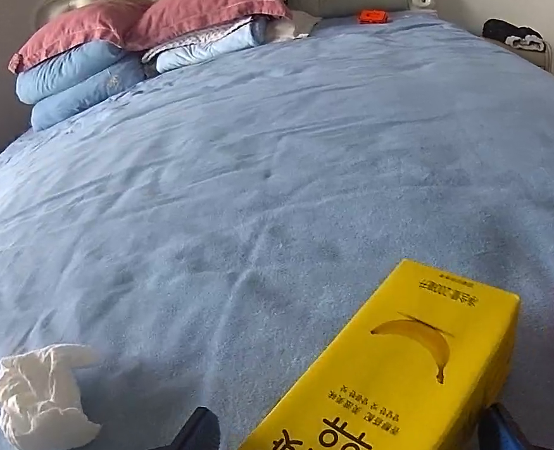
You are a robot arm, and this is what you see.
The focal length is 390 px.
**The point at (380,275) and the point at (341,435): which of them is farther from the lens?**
the point at (380,275)

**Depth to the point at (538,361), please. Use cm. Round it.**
12 cm

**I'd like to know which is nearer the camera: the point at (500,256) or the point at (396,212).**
the point at (500,256)

